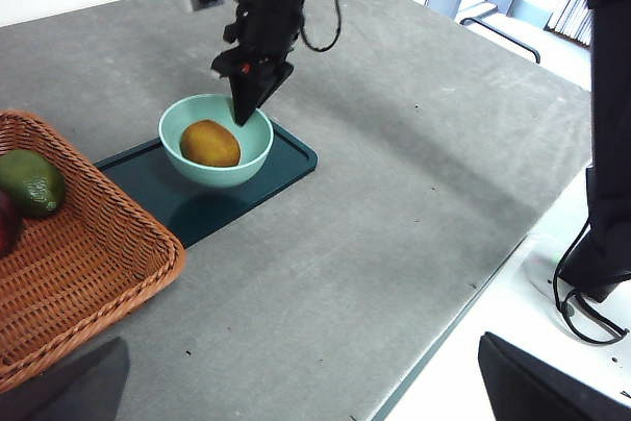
**Question:** Am I to the right of the bowl at (213, 175), meaning I should slide left? Return JSON.
**Answer:** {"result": true}

**Question:** What advance is still needed to bring the fingertips level with the bowl at (213, 175)? Use m. Return JSON.
**Answer:** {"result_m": 0.388}

